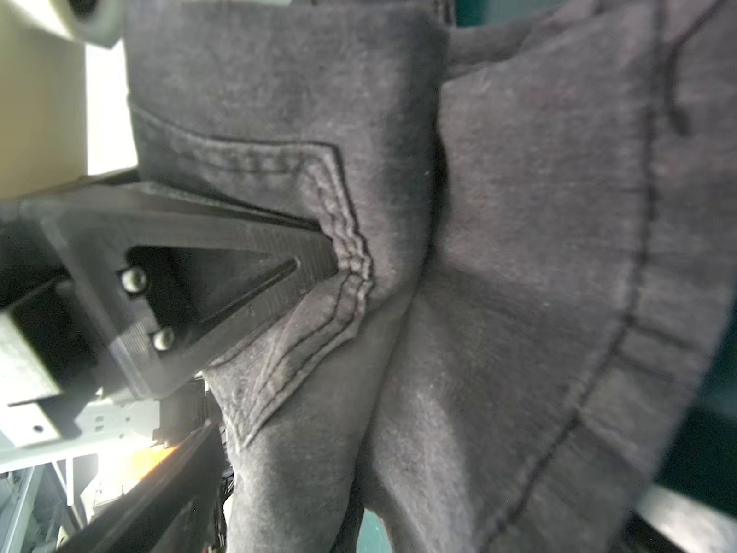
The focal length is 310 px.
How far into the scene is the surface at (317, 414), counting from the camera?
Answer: approx. 104mm
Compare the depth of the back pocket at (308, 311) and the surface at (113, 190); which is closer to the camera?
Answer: the surface at (113, 190)
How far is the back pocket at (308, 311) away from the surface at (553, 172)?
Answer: approx. 77mm
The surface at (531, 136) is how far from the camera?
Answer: approx. 65mm
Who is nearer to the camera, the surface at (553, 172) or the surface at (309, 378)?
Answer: the surface at (553, 172)
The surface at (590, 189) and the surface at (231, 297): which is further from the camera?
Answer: the surface at (231, 297)
